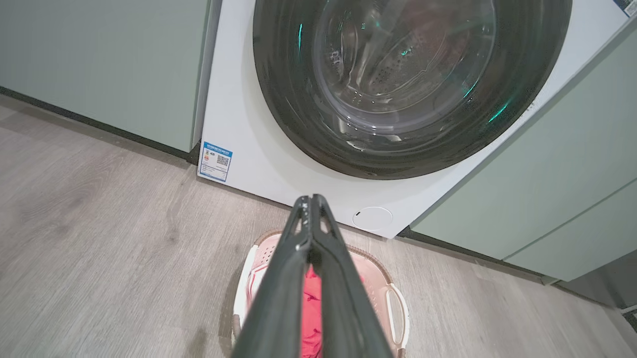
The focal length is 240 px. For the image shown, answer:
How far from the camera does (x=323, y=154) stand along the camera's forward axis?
0.525 meters

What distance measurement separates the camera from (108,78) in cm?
48.6

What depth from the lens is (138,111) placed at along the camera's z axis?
0.535 metres

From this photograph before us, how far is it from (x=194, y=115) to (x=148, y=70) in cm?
11.8

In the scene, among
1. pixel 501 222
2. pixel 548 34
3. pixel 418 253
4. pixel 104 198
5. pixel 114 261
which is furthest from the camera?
pixel 418 253

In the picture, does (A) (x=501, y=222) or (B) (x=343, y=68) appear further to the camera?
(A) (x=501, y=222)

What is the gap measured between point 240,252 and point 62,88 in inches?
21.15

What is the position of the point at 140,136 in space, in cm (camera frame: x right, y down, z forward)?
(-43.2, -8.7, 58.5)

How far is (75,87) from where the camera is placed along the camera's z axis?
502mm

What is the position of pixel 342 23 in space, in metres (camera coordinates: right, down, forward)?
(0.042, -0.254, 0.411)

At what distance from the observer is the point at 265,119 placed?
511mm

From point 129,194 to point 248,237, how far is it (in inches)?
11.79

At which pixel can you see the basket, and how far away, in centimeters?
(378,278), 51.2 centimeters

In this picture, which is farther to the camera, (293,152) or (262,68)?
(293,152)

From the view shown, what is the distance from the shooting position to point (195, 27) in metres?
0.413

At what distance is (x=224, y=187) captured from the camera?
2.267 ft

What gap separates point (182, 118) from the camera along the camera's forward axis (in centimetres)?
54.1

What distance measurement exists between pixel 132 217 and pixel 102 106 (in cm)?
26.1
